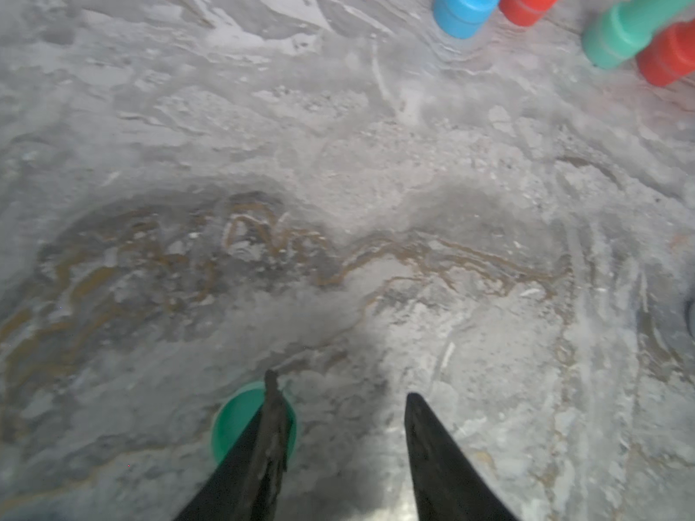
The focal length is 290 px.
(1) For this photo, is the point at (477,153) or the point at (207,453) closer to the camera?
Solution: That's the point at (207,453).
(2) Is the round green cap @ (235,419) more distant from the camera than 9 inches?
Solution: no
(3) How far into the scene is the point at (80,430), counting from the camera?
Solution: Maybe 3.5 inches.
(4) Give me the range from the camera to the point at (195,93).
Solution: About 4.2 inches.
